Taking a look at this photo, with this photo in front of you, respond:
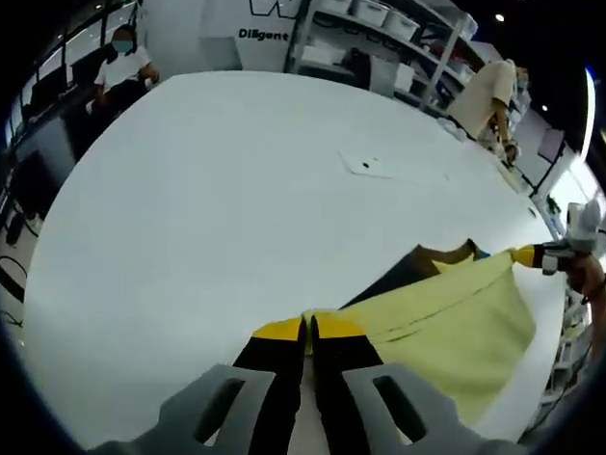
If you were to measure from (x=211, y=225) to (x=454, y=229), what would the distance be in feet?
1.017

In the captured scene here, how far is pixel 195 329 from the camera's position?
0.372 feet

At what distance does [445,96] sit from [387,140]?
3.234m

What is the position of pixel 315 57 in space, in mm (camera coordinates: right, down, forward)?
(97, -1460, 1304)

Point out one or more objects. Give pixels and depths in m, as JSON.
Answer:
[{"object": "white table", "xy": [236, 207], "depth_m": 0.183}, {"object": "yellow garment", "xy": [448, 323], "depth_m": 0.127}]

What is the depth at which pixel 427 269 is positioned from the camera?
178 mm

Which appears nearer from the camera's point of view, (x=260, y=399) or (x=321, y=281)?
(x=260, y=399)

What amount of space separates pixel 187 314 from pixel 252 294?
52 millimetres

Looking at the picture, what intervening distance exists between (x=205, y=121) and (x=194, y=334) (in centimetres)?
30.5

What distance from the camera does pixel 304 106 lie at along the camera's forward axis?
381mm

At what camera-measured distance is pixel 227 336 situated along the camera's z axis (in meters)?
0.116

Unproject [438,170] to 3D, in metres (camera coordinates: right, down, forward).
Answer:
(0.289, -0.122, 0.354)

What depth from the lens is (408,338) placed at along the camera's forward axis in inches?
4.66

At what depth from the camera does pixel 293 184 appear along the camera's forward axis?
218 millimetres

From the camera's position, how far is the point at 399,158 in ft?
1.066

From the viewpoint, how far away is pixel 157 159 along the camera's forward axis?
0.203 m

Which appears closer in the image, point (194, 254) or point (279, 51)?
point (194, 254)

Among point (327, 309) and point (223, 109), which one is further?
point (223, 109)
